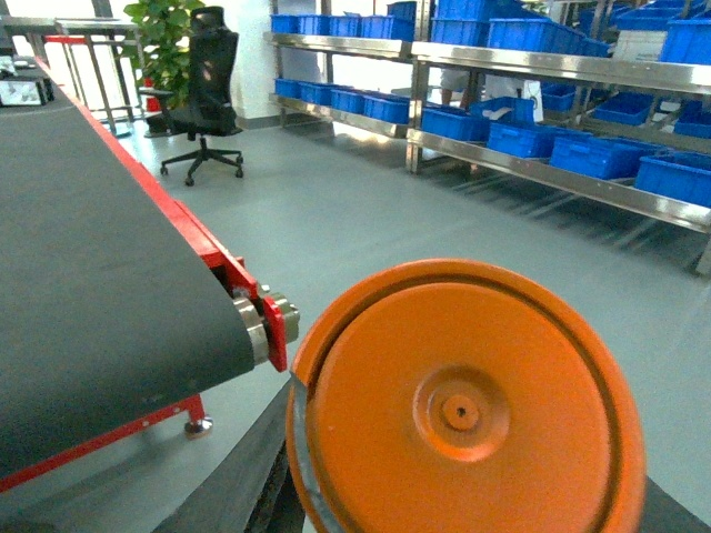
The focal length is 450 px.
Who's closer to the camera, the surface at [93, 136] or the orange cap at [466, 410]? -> the orange cap at [466, 410]
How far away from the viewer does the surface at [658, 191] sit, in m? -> 2.132m
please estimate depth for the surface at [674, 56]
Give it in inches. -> 74.8in
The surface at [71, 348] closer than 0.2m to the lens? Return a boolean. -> false
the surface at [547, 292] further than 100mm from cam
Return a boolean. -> false
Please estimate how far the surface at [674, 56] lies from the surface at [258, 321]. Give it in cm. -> 224.0cm
